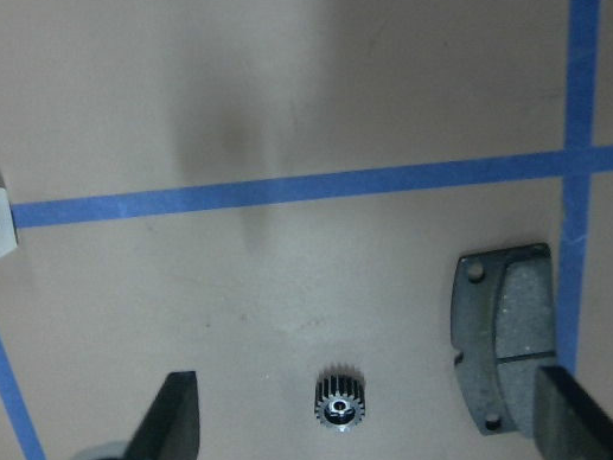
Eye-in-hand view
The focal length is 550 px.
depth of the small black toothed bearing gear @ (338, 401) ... 23.4 cm.
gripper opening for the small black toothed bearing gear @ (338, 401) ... 2.1 cm.
